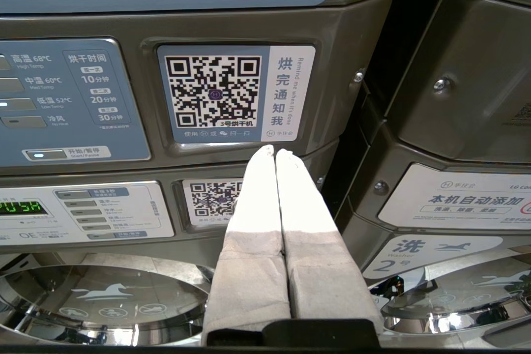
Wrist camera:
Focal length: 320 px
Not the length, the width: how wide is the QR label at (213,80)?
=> The QR label at (213,80): about 6.4 cm.
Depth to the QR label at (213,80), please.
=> About 22.6 cm.
